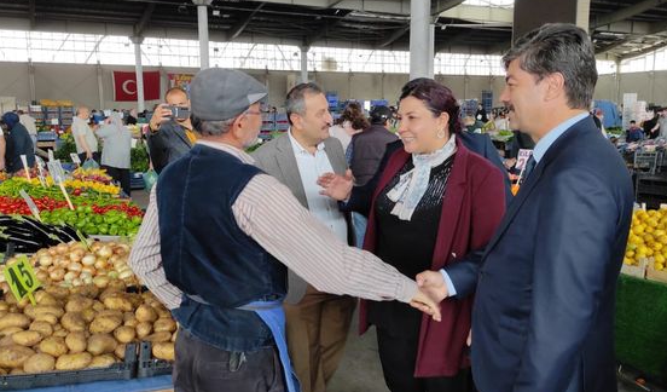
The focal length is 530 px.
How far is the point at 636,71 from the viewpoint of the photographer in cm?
3391

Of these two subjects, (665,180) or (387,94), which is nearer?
(665,180)

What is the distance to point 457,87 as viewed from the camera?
3307cm

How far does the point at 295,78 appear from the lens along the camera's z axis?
85.2ft

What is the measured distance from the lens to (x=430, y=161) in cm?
201

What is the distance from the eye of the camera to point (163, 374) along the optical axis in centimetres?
199

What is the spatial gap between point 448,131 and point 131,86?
82.9 ft

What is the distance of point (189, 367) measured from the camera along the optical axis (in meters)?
1.52

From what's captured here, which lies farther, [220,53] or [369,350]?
[220,53]

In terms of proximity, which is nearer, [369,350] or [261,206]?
[261,206]

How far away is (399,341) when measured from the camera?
2.03 metres

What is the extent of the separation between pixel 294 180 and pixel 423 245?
0.89 metres

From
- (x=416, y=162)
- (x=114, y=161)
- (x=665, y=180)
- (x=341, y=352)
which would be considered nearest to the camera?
(x=416, y=162)

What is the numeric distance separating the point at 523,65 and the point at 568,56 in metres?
0.10

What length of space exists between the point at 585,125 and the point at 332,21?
71.0 ft

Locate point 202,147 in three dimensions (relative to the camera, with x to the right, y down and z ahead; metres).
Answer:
(-0.35, -0.13, 1.40)

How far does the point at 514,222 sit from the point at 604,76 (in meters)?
39.4

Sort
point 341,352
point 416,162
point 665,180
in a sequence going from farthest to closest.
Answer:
point 665,180, point 341,352, point 416,162

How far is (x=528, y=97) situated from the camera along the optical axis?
4.24 feet

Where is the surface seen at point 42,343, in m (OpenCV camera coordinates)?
(-1.06, 0.54, 1.93)

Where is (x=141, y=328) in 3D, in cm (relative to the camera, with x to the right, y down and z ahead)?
(-77, 53, 211)

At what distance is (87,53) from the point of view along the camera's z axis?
986 inches

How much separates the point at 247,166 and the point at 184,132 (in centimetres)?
322
